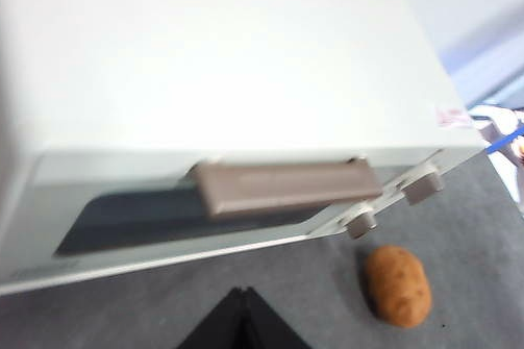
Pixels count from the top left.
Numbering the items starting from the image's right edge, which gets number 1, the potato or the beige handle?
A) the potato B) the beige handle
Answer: A)
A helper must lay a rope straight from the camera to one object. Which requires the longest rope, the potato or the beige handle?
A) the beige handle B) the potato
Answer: B)
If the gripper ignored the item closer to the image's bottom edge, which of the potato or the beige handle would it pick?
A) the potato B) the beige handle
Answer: B)
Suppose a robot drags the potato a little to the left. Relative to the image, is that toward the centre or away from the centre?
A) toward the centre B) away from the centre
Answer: A)
